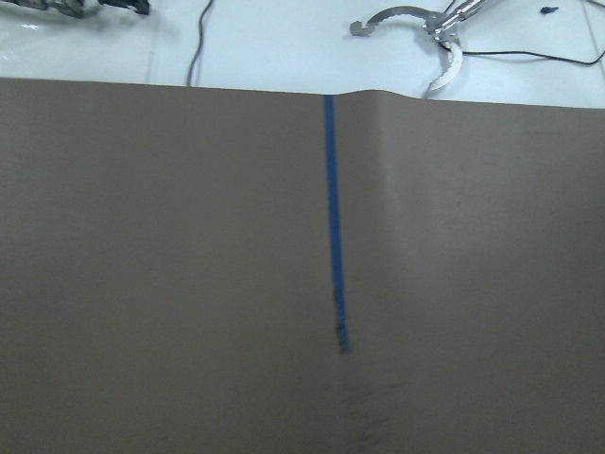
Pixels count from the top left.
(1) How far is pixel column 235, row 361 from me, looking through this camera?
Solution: 36.0 cm
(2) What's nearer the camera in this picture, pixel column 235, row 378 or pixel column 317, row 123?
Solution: Pixel column 235, row 378
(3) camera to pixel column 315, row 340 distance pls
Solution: 36.9 cm
